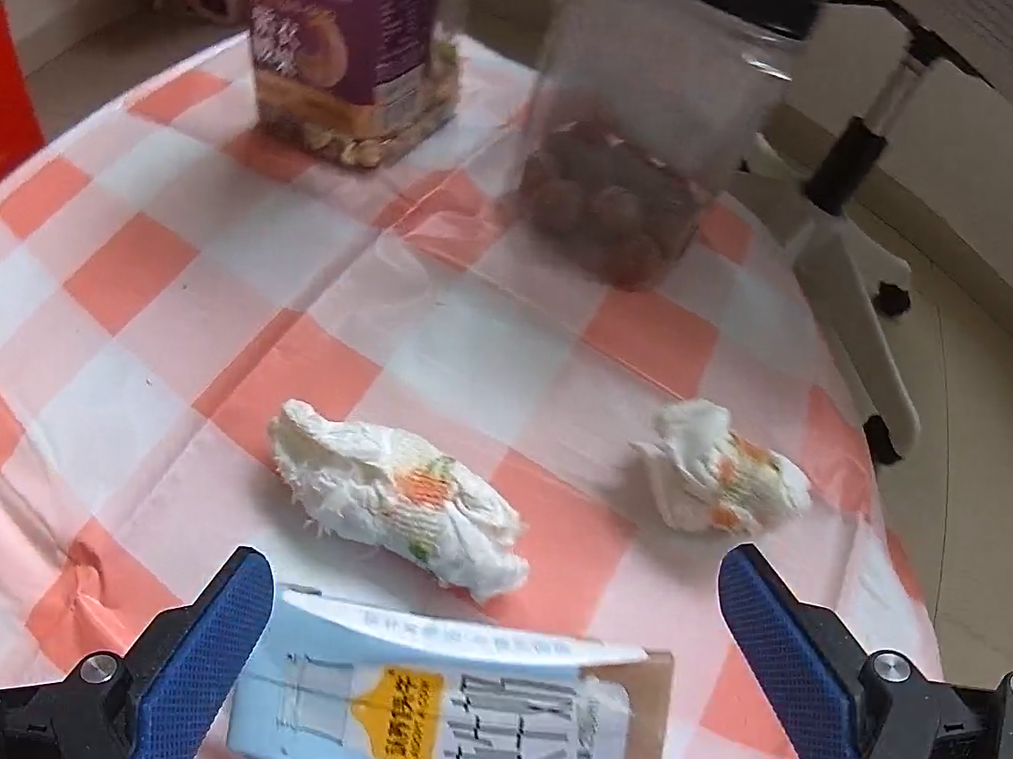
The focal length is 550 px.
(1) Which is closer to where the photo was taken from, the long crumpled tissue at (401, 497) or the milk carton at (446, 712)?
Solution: Should be the milk carton.
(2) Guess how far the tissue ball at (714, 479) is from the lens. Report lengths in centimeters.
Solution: That's 17.6 centimeters.
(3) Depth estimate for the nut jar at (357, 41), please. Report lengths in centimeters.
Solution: That's 19.2 centimeters.
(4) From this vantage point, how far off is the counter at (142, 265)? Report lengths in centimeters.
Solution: 21.1 centimeters from the camera.
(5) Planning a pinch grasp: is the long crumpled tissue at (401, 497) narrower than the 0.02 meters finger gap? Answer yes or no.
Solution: no
